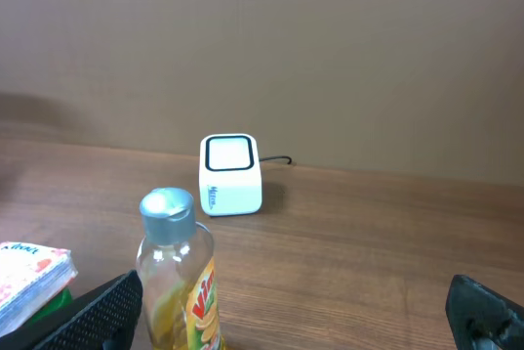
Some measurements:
Of the pink-and-white packet at <29, 270> and the white scanner, is the pink-and-white packet at <29, 270> the one that isn't nearer the camera? Answer: No.
When shrinking the frame from the left edge only, which survives the crop longest, the pink-and-white packet at <29, 270> or the white scanner? Answer: The white scanner.
If the white scanner should be pushed away from the pink-and-white packet at <29, 270>, do the fingers go on its right or left side in the camera image? Answer: Left.
Does reaching the white scanner with the camera take a longer move than reaching the pink-and-white packet at <29, 270>? Answer: Yes.
